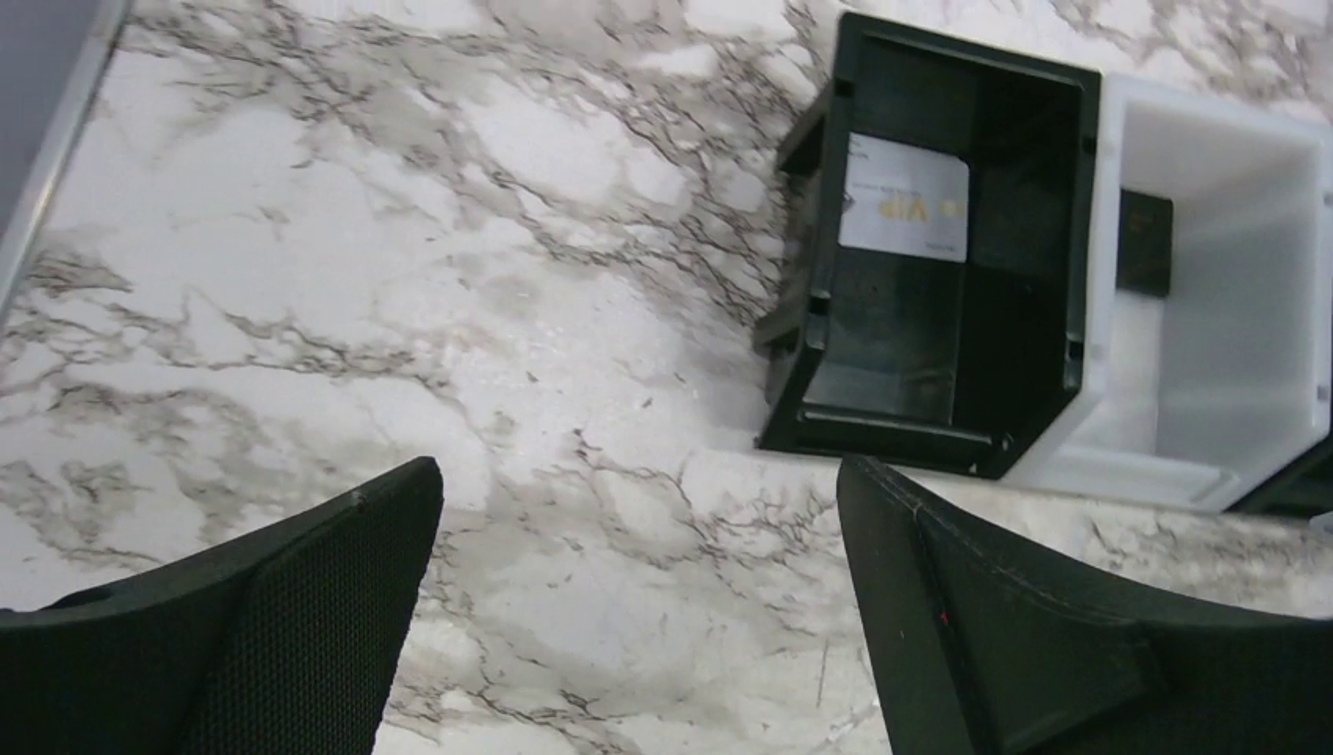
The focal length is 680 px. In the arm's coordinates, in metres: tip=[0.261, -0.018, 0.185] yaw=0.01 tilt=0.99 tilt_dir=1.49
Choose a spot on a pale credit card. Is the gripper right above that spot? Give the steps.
Pale credit card: pixel (904, 192)
Going straight down, the gripper lands at: (598, 466)
Gap right in the picture: about 0.157 m
Gap up in the picture: about 0.140 m
Picture right, in the arm's axes = (cos(yaw), sin(yaw)) = (cos(0.01), sin(0.01)) = (1.000, 0.010)
Picture up, in the arm's axes = (-sin(yaw), cos(yaw)) = (-0.010, 1.000)
Move = gap right * picture right + gap up * picture up = 0.157 * (1.000, 0.010) + 0.140 * (-0.010, 1.000) = (0.156, 0.142) m
New position = tip + move = (0.261, -0.018) + (0.156, 0.142) = (0.417, 0.124) m
Length of the move = sqrt(0.156^2 + 0.142^2) = 0.211 m
Lined up (within 0.02 m)? 0.211 >= 0.02, so no
